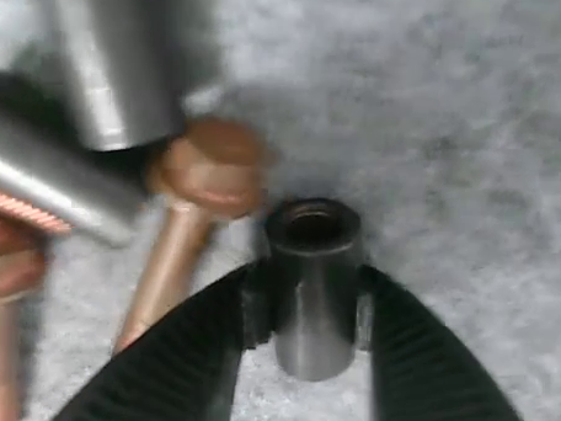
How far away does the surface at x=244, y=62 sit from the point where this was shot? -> The distance from the camera to the surface at x=244, y=62 is 9.3 cm.
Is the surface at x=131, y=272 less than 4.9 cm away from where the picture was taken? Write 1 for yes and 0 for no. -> 0
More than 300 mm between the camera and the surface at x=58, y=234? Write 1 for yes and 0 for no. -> 0
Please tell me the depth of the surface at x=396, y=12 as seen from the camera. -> In camera coordinates, the surface at x=396, y=12 has a depth of 8.6 cm.
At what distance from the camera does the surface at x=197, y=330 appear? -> The z-distance from the camera to the surface at x=197, y=330 is 10.2 cm.
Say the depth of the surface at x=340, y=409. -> The camera is separated from the surface at x=340, y=409 by 14.0 cm.
